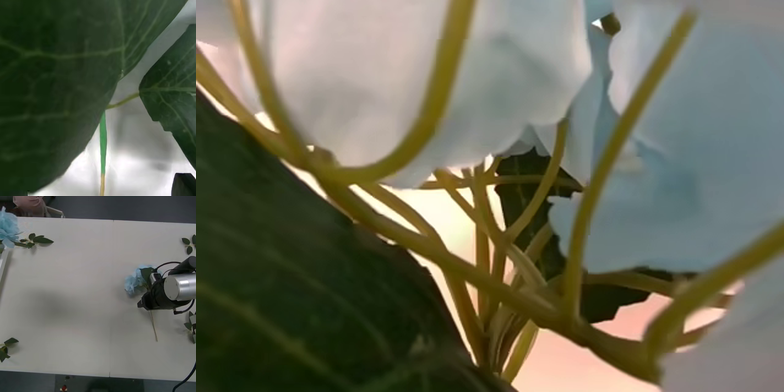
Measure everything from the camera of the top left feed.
Query: Given the spot at [109, 154] and the spot at [182, 25], return the one farther from the camera. Answer in JSON.
Result: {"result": "spot at [109, 154]"}
Query: distance camera the stem at [102, 151]
I need it in cm. Answer in JSON.
Result: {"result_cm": 11.4}
Query: how far away is the stem at [102, 151] from the spot at [137, 134]
I need it in cm. Answer in JSON.
Result: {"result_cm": 2.6}
Query: Give me the direct distance from the spot at [63, 189] to the spot at [109, 154]. I need it in cm. Answer in JSON.
Result: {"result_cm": 4.9}
Query: From the camera's point of view, is the spot at [137, 134] or the spot at [63, 189] farther away? Answer in JSON.
Result: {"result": "spot at [63, 189]"}
Query: What's the distance from my viewpoint to the spot at [89, 173], in cm? Answer in JSON.
Result: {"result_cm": 12.1}
Query: Give me the range from the camera to the spot at [107, 116]. I need it in cm. Answer in JSON.
Result: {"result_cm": 10.6}
